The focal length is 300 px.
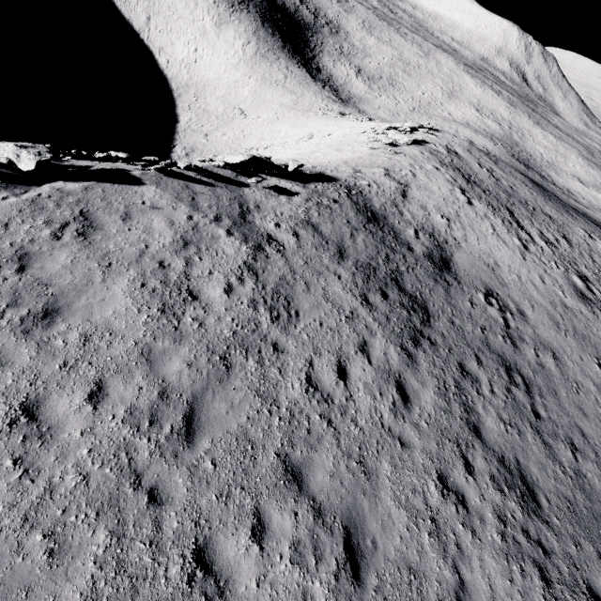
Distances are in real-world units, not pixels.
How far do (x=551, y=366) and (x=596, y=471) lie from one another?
395cm

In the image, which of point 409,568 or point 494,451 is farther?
point 494,451

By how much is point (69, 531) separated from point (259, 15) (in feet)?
305

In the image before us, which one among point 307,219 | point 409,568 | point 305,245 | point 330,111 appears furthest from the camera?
point 330,111

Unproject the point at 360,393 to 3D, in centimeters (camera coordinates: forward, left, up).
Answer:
(830, -165, -258)

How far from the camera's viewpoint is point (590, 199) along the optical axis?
62906 millimetres

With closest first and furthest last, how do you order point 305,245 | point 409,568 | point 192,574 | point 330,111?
point 192,574 → point 409,568 → point 305,245 → point 330,111

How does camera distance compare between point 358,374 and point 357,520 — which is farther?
point 358,374

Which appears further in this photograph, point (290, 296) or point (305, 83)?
point (305, 83)

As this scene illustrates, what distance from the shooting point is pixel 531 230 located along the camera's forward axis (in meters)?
22.0

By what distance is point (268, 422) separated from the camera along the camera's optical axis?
6949 mm

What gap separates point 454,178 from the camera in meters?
23.2

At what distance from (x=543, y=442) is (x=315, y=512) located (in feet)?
26.8

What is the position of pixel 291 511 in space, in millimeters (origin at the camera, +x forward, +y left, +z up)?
(6000, 178, -4209)

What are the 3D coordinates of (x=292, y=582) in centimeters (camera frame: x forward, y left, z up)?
(532, 14, -499)

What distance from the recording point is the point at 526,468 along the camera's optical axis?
28.6 ft

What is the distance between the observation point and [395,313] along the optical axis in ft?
35.9

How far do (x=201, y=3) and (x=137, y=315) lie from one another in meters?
84.1

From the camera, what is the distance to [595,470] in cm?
963

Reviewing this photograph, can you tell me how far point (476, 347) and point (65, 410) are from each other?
1246cm

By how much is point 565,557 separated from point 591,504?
229cm

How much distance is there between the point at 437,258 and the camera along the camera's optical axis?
14.5m

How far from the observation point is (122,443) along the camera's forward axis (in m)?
5.71
